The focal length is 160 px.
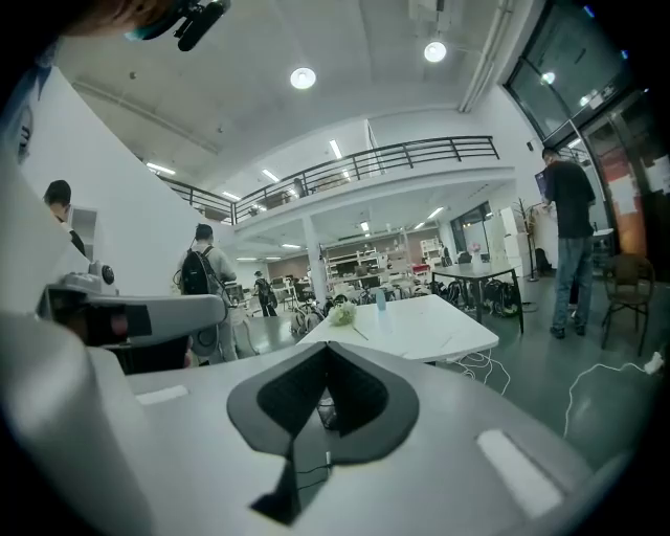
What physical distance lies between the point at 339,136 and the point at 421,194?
11.608ft

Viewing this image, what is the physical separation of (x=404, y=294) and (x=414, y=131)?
3947 mm

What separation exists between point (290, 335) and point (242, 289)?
3.825 meters

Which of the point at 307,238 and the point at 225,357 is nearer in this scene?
the point at 225,357

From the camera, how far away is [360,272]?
11.092 feet

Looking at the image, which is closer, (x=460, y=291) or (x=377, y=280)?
(x=460, y=291)

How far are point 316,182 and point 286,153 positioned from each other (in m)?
2.634

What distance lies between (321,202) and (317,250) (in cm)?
109.0

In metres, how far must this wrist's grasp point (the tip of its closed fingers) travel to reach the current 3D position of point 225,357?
1.713

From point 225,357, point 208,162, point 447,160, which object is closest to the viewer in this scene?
point 225,357

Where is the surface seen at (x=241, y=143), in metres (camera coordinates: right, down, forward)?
(-2.793, -3.679, 3.719)

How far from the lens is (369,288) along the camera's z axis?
3048mm

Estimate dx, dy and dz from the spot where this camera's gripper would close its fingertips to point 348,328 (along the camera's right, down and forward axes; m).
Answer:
(0.077, 0.246, 0.604)

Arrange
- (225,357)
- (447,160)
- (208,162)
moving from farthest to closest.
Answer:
(208,162) > (447,160) > (225,357)

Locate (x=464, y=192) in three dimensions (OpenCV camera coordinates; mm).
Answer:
(3404, -1886, 3199)

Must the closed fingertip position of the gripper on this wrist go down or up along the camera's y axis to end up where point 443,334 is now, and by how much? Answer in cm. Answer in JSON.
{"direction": "down", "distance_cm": 17.5}

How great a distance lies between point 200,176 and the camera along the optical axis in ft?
14.438

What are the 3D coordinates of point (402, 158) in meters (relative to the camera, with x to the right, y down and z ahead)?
(1.593, -2.438, 3.066)

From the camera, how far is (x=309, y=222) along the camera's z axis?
350.8 cm

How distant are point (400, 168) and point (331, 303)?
3.337 metres

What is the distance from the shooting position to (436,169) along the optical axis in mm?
2621

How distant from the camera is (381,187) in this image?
304.1 cm

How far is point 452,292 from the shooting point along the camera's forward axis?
2.272m

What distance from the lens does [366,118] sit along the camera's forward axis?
324.8 cm

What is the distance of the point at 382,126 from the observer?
3.224 m

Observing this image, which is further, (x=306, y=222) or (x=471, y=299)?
(x=306, y=222)

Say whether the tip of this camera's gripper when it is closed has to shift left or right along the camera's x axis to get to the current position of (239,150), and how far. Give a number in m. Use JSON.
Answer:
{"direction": "left", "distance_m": 2.911}
